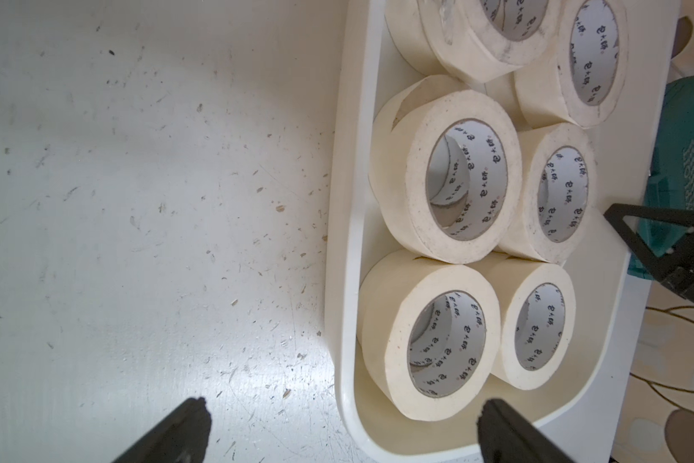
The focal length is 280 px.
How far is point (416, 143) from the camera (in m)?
0.181
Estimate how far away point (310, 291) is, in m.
0.244
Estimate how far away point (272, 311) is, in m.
0.231
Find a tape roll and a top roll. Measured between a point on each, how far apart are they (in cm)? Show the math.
Tape roll: at (429, 326), depth ≈ 29.9 cm
Top roll: at (486, 37), depth ≈ 19.1 cm
Offset across the image ≈ 20.9 cm
Depth offset = 29.9 − 19.1 = 10.8 cm
Distance = √(offset across the image² + depth offset²) = √(20.9² + 10.8²) = 23.5 cm
